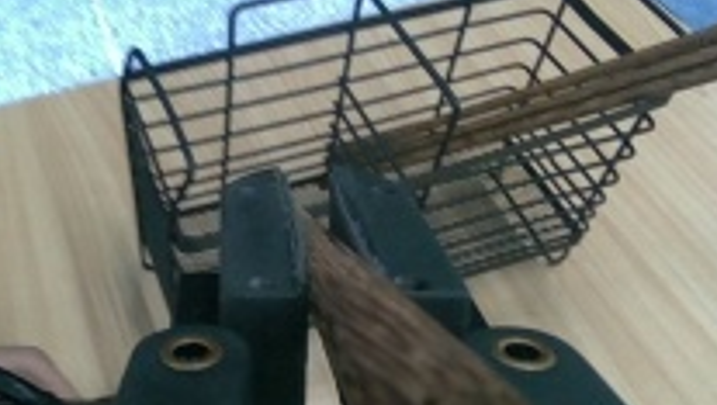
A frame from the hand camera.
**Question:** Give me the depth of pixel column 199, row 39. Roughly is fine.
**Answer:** ~1.4 m.

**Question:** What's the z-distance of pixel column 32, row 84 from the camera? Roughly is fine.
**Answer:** ~1.3 m.

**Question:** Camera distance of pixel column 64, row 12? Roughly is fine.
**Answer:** ~1.4 m.

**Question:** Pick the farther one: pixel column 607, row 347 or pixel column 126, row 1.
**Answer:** Pixel column 126, row 1.

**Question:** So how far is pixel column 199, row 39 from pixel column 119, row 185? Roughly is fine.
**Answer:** ~1.0 m.

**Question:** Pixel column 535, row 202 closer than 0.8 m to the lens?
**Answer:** Yep.

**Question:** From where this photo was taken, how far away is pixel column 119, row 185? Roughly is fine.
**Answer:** ~0.4 m.

